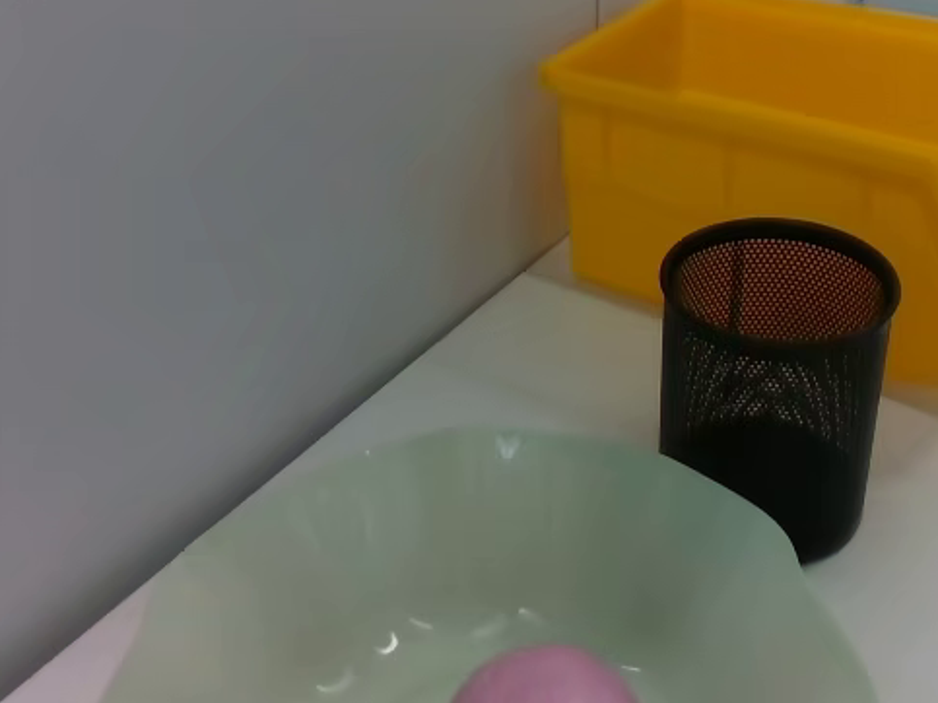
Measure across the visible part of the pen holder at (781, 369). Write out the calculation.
Actual size ≈ 7.5 cm
Opposite edges: (664, 368), (876, 405)
Size in the image = √((876 - 664)² + (405 - 368)²) = 215 px
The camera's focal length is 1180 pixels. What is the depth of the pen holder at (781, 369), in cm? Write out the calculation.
Depth = focal length × actual size / size in the image = 1180 × 7.5 / 215 = 41.2 cm
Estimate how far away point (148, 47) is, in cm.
37.9
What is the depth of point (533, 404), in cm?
52.7
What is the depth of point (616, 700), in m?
0.34
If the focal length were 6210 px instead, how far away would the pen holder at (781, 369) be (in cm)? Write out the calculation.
Depth = focal length × actual size / size in the image = 6210 × 7.5 / 215 = 216.6 cm
